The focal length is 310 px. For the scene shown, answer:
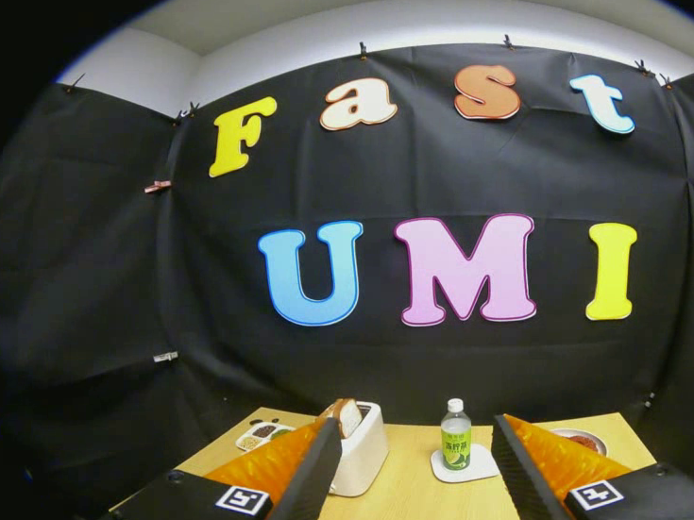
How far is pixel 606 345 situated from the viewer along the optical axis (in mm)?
582

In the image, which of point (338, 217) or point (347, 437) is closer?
point (347, 437)

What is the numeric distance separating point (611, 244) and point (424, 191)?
0.53 m

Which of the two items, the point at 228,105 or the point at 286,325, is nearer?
the point at 286,325

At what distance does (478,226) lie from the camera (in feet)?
2.34

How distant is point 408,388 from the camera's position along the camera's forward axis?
776 millimetres

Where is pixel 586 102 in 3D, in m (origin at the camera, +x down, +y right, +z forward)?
(-0.602, 0.656, 0.607)

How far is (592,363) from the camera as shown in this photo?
0.59m

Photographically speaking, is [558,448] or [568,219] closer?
[558,448]

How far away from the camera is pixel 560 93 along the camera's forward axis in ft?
2.09

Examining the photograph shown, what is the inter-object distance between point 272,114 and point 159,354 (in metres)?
1.05

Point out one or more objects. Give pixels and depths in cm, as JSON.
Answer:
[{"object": "wooden table", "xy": [411, 518], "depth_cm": 35.6}, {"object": "coaster", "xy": [482, 466], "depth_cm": 46.5}]

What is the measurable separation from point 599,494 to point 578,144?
36.34 inches

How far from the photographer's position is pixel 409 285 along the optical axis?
774 millimetres

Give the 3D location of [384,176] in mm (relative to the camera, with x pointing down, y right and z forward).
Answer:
(-259, 90, 799)

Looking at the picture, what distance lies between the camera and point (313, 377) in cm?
88.3

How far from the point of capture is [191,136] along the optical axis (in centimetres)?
111.0

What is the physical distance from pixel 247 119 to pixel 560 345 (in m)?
1.31
